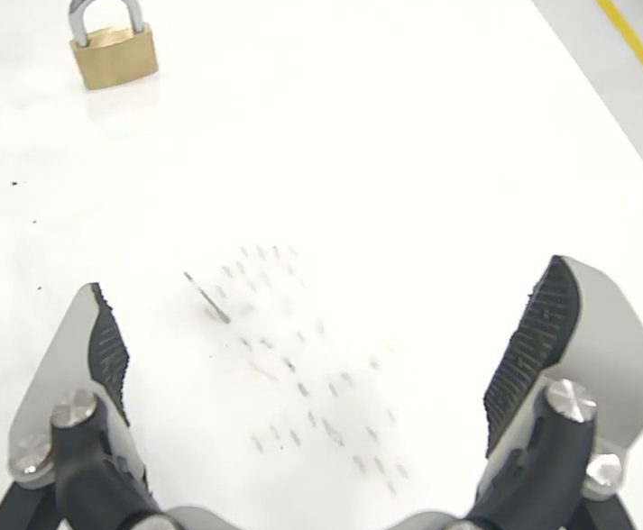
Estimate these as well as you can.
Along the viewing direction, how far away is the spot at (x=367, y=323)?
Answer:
0.239 meters
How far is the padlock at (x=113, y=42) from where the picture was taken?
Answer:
0.231 meters
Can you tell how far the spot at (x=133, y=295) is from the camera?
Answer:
0.217 meters
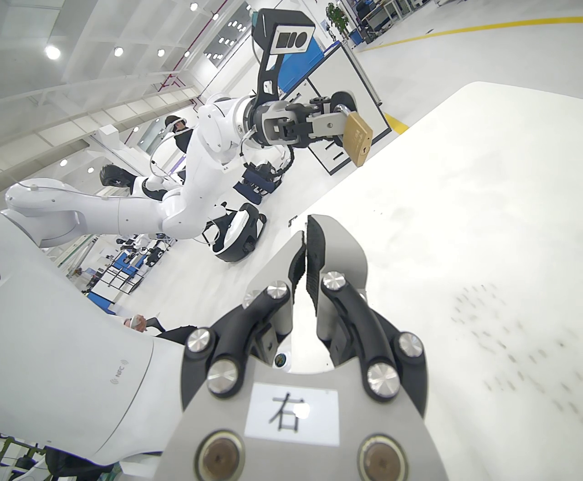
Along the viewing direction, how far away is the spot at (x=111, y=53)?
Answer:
3.703 meters
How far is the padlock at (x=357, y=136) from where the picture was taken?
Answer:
0.215 meters
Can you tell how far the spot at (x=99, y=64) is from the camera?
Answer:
3.679 meters
